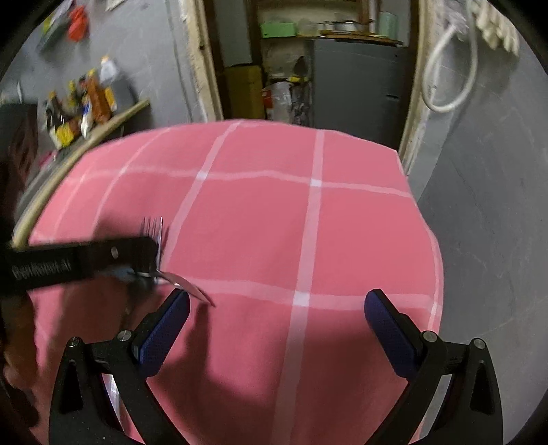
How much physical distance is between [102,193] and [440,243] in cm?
87.7

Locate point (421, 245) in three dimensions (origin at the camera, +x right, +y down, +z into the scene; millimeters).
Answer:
(112, 12, 133)

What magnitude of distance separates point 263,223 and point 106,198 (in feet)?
0.586

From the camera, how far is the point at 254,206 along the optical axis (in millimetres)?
162

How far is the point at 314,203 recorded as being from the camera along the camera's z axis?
16.1cm

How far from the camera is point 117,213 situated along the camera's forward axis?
162 mm

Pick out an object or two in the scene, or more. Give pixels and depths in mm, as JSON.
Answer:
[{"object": "table", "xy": [257, 223], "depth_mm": 153}, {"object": "fork", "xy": [153, 226], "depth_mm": 155}, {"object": "grey cabinet", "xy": [356, 86], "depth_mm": 745}]

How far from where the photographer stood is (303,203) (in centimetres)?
16.1

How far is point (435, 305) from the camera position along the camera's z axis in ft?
0.355

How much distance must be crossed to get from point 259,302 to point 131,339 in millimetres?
76

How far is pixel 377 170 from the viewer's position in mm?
191

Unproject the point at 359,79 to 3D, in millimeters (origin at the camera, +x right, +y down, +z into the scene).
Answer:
(381, -687, 713)

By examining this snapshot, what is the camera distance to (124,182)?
0.593 feet

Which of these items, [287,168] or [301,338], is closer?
[301,338]

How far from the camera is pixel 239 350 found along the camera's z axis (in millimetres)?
103

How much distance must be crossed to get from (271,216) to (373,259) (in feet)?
0.261

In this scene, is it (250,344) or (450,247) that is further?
(450,247)

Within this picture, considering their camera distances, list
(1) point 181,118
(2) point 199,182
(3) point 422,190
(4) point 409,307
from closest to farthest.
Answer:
1. (4) point 409,307
2. (2) point 199,182
3. (1) point 181,118
4. (3) point 422,190
